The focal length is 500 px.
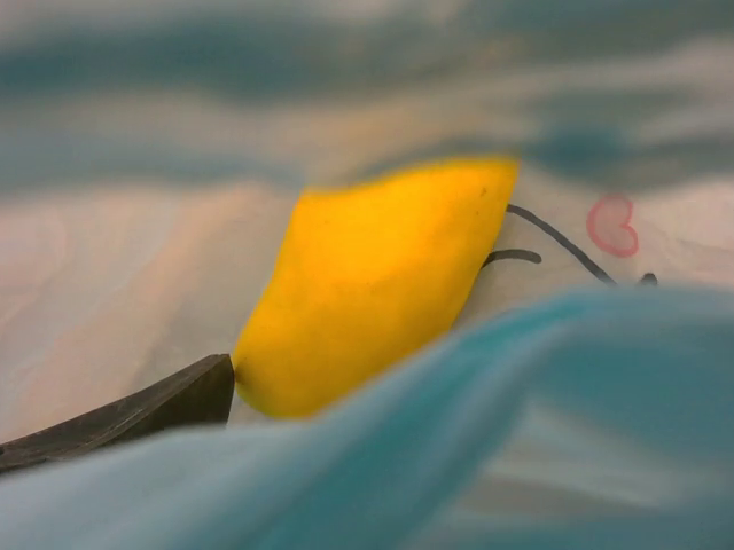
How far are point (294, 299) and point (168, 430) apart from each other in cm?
6.4

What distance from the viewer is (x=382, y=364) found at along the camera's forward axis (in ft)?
0.50

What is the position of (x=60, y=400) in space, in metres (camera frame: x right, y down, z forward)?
(-0.124, 0.051, 0.203)

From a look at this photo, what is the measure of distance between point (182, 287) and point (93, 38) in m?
0.15

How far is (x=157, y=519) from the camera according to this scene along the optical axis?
0.307ft

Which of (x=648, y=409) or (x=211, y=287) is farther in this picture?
(x=211, y=287)

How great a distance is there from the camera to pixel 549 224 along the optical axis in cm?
17.8

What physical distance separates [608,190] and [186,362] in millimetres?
171

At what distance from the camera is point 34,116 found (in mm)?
249

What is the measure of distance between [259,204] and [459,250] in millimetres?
91

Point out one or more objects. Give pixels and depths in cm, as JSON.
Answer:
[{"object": "yellow oblong fruit", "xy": [376, 287], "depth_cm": 15.1}]

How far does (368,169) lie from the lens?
201mm

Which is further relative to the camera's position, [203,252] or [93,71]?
[93,71]

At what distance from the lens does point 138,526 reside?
0.09m

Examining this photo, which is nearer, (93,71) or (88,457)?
(88,457)

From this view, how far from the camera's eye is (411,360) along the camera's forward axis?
157 mm

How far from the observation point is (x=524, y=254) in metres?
0.18

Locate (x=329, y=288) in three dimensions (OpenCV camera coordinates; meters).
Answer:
(-0.011, 0.004, 0.152)
